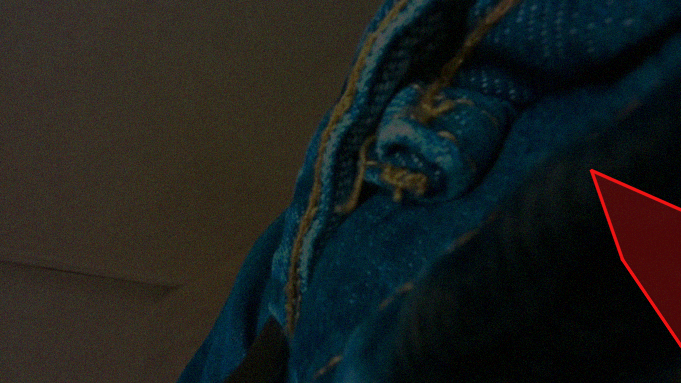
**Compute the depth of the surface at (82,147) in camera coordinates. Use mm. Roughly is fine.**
421 millimeters or so.

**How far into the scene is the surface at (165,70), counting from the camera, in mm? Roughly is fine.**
Its depth is about 357 millimeters.

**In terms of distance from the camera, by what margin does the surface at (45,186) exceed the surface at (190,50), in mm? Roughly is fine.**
I'd say 118 millimeters.

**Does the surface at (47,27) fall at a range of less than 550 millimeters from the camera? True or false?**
True

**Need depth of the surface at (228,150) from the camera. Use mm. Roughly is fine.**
It's about 456 millimeters away.

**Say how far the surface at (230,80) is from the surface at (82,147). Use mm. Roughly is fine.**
They're about 213 millimeters apart.

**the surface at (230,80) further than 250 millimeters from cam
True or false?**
True

